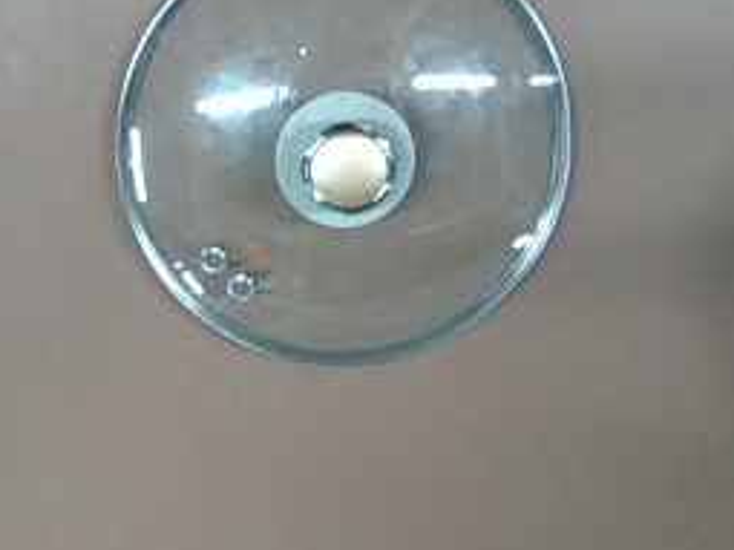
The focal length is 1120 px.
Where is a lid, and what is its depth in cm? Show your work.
Location: (343, 131)
Edge pixels: (119, 139), (568, 139)
Size in the image = 568 − 119 = 449 px
Actual size ≈ 23.9 cm
Depth = focal length × actual size / size in the image = 1120 × 23.9 / 449 = 59.6 cm
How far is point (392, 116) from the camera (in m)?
0.561
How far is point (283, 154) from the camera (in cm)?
56.7
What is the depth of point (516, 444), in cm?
63.1
